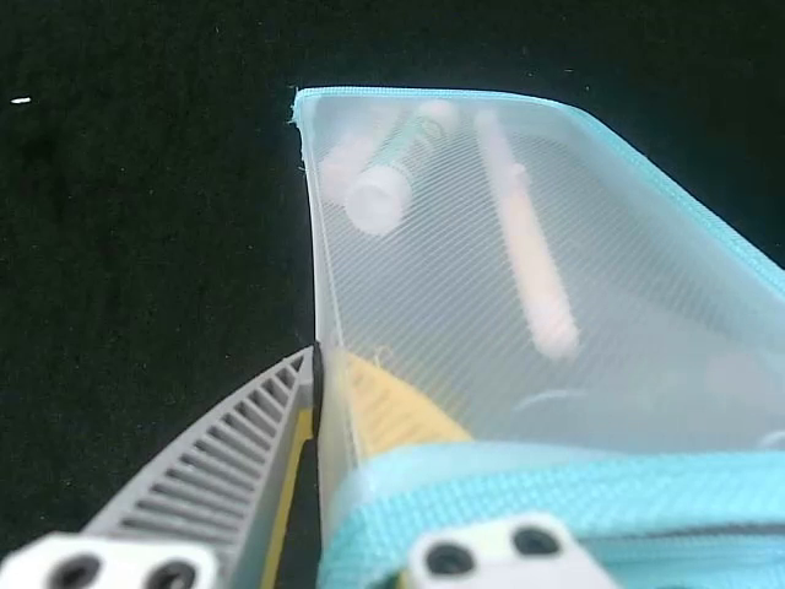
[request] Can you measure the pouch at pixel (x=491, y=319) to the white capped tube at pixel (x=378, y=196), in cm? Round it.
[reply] I'd say 7 cm.
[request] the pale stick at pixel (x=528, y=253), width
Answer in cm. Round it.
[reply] I'd put it at 2 cm.
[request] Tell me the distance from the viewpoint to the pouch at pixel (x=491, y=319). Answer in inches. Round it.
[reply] The camera is 9 in from the pouch at pixel (x=491, y=319).
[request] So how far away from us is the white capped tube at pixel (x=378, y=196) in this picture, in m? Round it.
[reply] 0.24 m or so.
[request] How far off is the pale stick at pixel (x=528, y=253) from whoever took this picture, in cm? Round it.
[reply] That's 23 cm.
